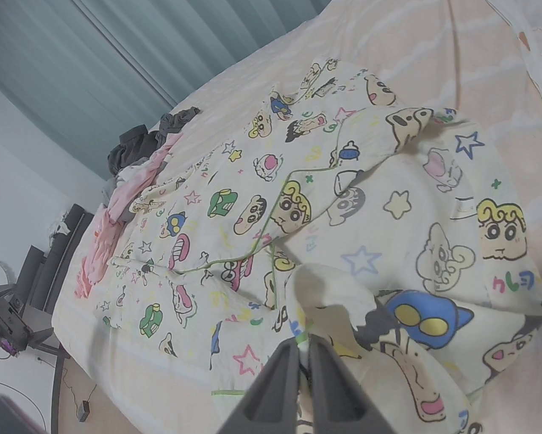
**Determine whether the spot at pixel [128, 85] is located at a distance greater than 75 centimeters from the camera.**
Yes

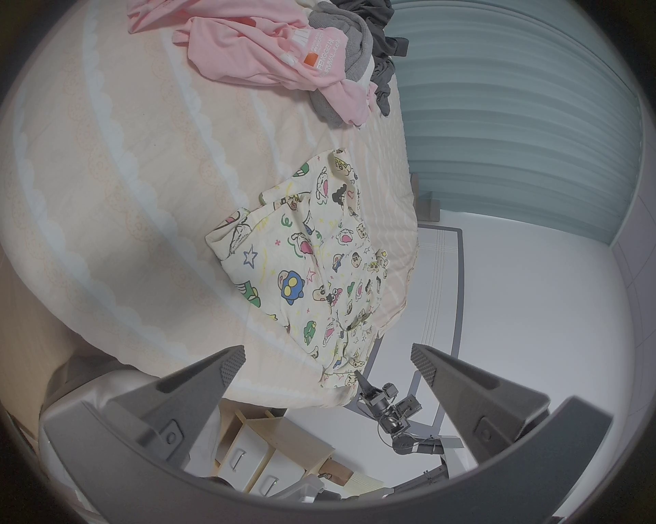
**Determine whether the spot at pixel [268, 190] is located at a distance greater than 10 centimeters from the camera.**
Yes

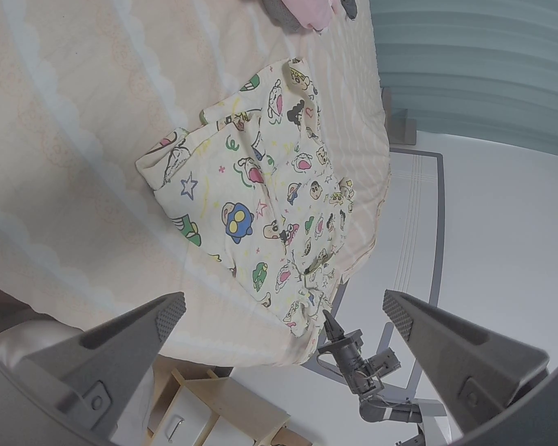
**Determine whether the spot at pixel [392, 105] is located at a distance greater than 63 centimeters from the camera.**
Yes

